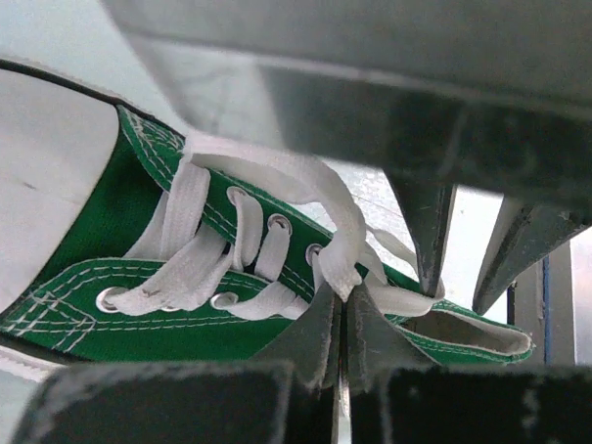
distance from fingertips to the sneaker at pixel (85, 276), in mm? 80
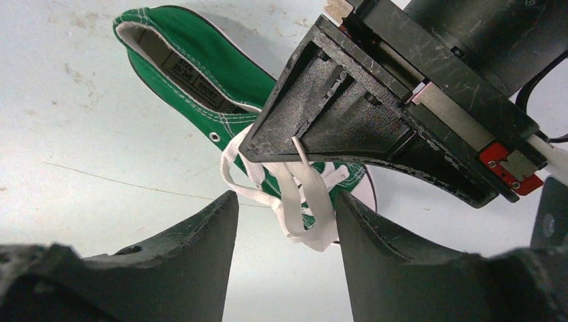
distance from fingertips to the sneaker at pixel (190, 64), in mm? 102
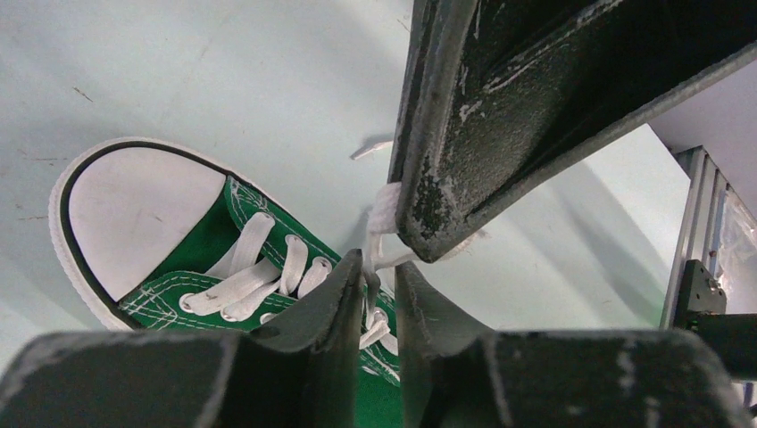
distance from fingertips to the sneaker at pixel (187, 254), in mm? 82
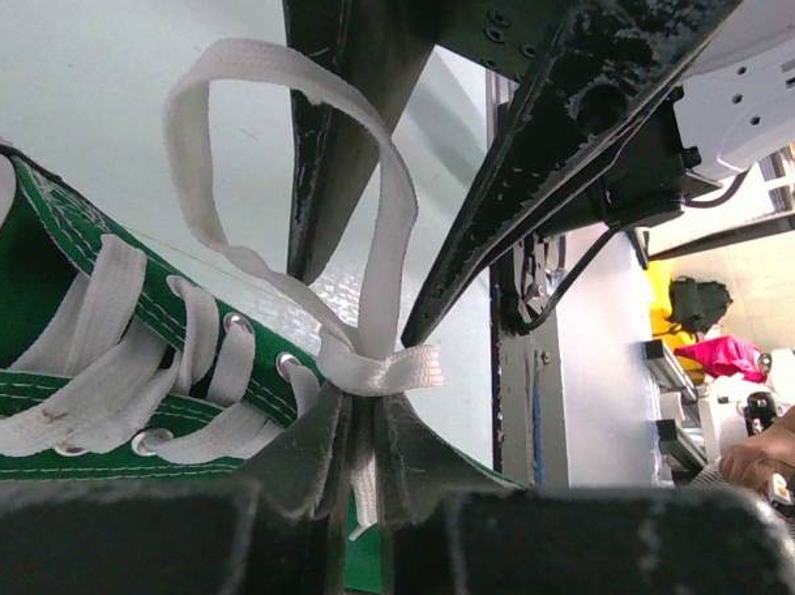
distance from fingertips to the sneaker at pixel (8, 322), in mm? 82
